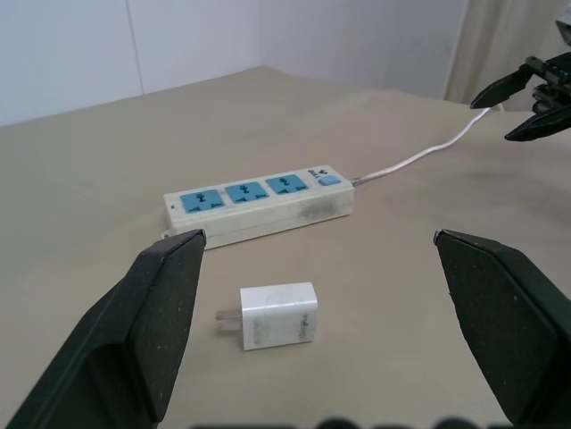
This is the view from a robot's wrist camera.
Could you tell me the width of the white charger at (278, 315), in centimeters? 3.5 cm
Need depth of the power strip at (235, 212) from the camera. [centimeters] 28.7 cm
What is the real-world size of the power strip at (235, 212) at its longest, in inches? 6.5 in
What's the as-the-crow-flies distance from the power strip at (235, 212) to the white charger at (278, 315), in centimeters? 11.1 cm
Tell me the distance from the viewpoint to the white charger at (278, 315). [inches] 7.9 in
